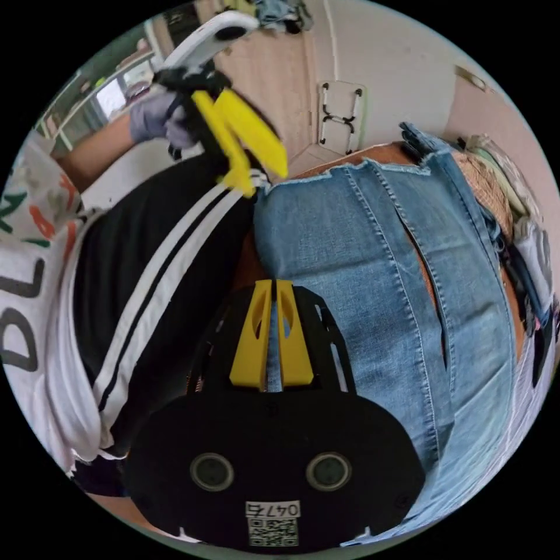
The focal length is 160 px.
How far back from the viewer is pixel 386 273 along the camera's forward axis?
19.1 centimetres

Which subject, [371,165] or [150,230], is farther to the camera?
[371,165]

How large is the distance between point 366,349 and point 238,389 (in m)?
0.162

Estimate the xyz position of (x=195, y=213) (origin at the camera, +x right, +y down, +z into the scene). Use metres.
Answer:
(-0.119, -0.099, 0.197)

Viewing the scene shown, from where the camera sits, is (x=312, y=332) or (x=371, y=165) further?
(x=371, y=165)

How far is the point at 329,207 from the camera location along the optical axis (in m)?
0.246

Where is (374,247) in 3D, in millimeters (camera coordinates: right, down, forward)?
(131, -53, 207)

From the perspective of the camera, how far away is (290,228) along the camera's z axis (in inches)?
9.67

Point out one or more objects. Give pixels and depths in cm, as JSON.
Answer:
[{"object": "blue jeans", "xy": [374, 280], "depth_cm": 19.2}]

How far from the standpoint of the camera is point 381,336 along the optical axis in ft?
0.550

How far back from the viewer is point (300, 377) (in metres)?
0.061

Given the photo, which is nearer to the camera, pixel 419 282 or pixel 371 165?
pixel 419 282

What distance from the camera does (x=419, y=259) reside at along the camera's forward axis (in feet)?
0.619

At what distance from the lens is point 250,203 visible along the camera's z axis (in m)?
0.272

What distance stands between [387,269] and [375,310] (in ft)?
0.191

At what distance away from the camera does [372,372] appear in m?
0.156

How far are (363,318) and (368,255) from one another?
8.7cm

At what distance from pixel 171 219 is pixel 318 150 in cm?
156.2
